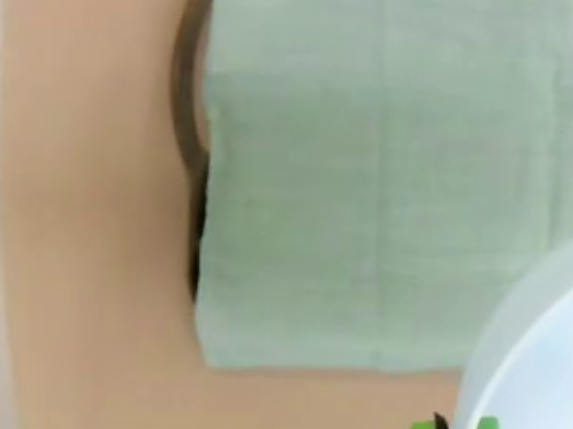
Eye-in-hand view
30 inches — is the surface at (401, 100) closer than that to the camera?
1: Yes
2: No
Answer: 1
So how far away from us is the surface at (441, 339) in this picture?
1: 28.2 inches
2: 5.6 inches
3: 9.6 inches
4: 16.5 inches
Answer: 4
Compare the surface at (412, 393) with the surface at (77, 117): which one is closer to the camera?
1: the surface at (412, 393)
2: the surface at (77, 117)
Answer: 2
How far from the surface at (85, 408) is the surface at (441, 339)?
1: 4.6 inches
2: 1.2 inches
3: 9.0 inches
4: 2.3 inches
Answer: 3
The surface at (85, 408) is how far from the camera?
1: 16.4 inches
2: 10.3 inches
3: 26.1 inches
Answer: 1
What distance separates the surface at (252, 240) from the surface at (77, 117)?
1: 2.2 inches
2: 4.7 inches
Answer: 2
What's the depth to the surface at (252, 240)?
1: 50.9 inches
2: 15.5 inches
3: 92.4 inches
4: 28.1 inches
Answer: 2
